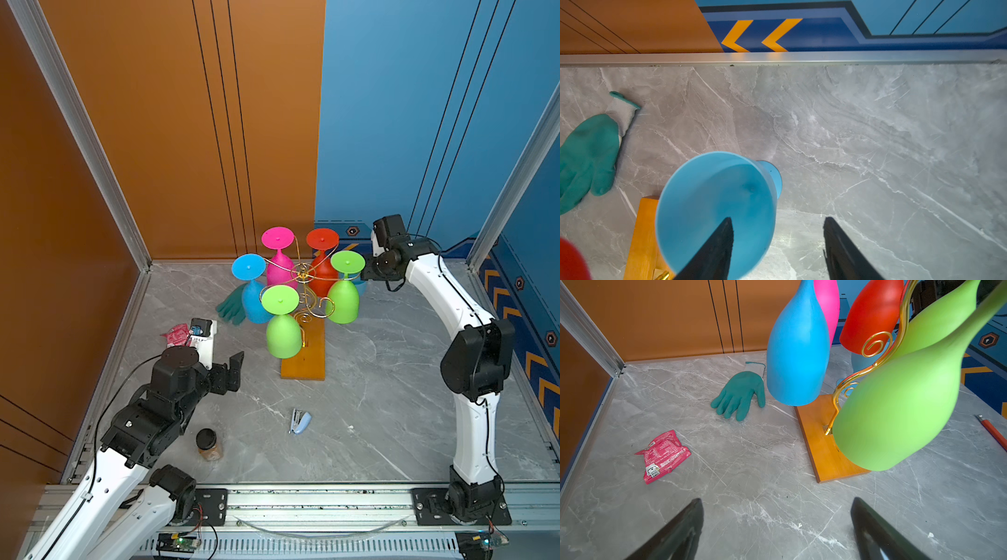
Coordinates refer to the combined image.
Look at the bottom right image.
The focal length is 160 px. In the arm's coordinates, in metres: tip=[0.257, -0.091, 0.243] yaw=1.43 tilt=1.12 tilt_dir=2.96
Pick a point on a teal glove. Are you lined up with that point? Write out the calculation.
Teal glove: pixel (740, 395)
Going straight down, the gripper lands at: (765, 533)
Error right in the image: about -0.081 m
Error up in the image: about 0.289 m
Image right, in the arm's axes = (cos(yaw), sin(yaw)) = (cos(1.43), sin(1.43)) = (0.140, 0.990)
Image up, in the arm's axes = (-sin(yaw), cos(yaw)) = (-0.990, 0.140)
Move = error right * image right + error up * image up = -0.081 * (0.140, 0.990) + 0.289 * (-0.990, 0.140) = (-0.297, -0.040) m
Target = tip + move = (0.257, -0.091) + (-0.297, -0.040) = (-0.040, -0.131) m
Length of the move = sqrt((-0.297)^2 + (-0.040)^2) = 0.300 m
Lined up (within 0.02 m)? 0.300 >= 0.02, so no
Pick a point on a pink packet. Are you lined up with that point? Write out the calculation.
Pink packet: pixel (664, 454)
Going straight down, the gripper lands at: (765, 533)
Error right in the image: about -0.216 m
Error up in the image: about 0.126 m
Image right, in the arm's axes = (cos(yaw), sin(yaw)) = (cos(1.43), sin(1.43)) = (0.140, 0.990)
Image up, in the arm's axes = (-sin(yaw), cos(yaw)) = (-0.990, 0.140)
Move = error right * image right + error up * image up = -0.216 * (0.140, 0.990) + 0.126 * (-0.990, 0.140) = (-0.155, -0.196) m
Target = tip + move = (0.257, -0.091) + (-0.155, -0.196) = (0.102, -0.287) m
Length of the move = sqrt((-0.155)^2 + (-0.196)^2) = 0.250 m
Lined up (within 0.02 m)? 0.250 >= 0.02, so no
